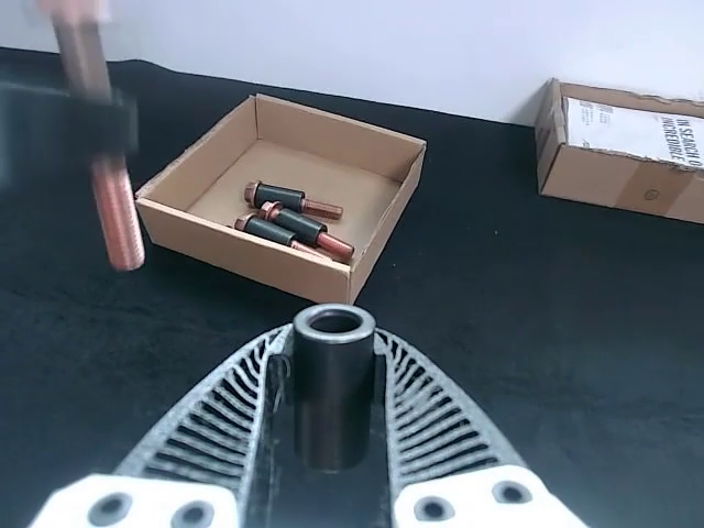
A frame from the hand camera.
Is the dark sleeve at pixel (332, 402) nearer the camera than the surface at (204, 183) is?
yes
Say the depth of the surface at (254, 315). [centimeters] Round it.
32 centimeters
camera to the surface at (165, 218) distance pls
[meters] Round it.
0.33 meters
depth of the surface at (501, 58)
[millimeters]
458 millimeters
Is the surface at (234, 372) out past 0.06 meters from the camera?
yes
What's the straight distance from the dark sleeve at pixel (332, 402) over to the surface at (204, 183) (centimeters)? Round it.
31 centimeters
